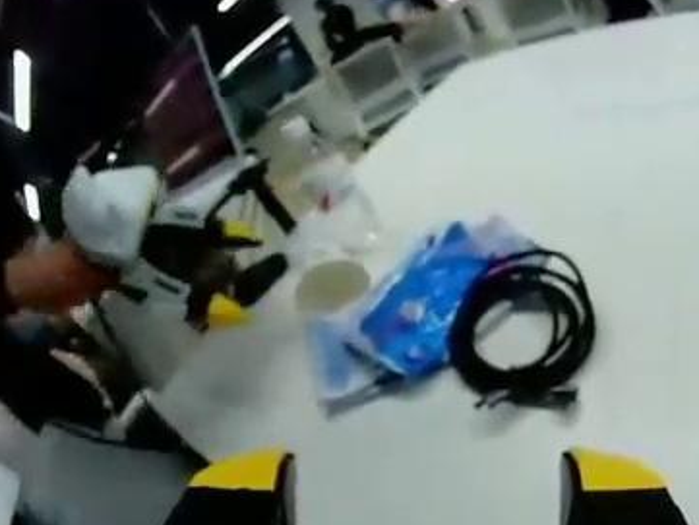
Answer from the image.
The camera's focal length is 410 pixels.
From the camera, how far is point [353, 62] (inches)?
98.2 in
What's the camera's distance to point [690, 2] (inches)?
52.0 in
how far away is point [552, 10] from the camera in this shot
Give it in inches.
75.1 in
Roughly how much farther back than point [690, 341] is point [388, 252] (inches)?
11.3 in
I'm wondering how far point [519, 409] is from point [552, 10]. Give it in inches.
101.1 in
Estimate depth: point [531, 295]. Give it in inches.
11.4 in
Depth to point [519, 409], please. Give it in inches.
8.8 in
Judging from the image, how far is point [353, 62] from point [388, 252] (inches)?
94.9 in
